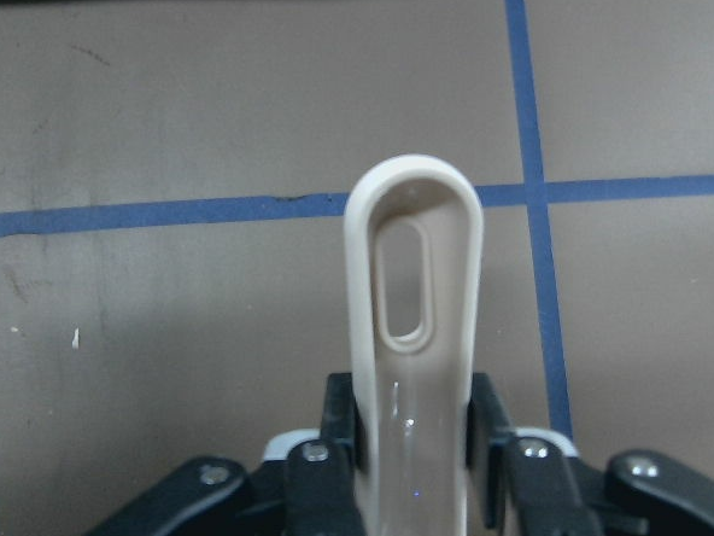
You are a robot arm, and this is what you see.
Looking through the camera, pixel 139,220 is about 23.4 centimeters away.
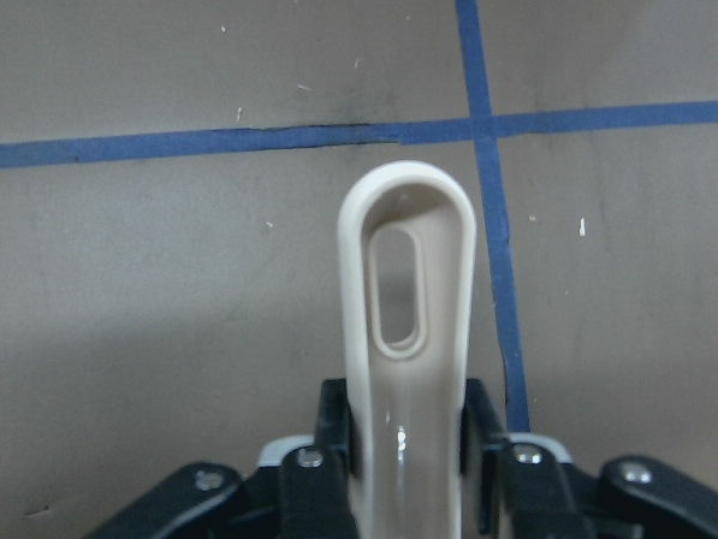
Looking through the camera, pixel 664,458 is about 24.2 centimeters away.
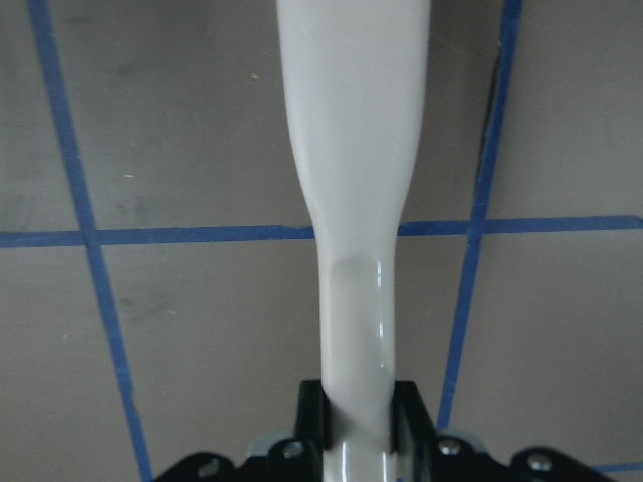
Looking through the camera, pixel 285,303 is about 31.0 centimeters away.
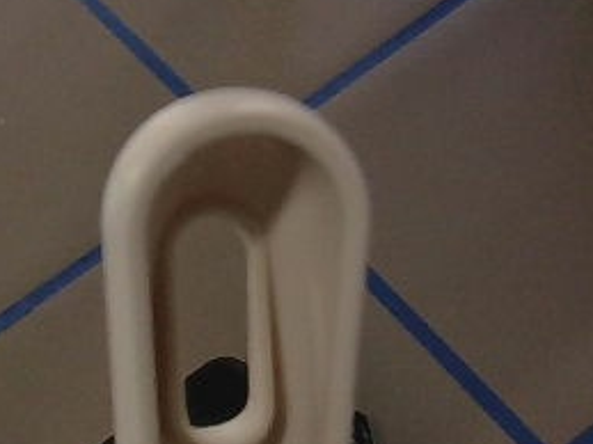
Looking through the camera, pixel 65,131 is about 61.9 centimeters away.
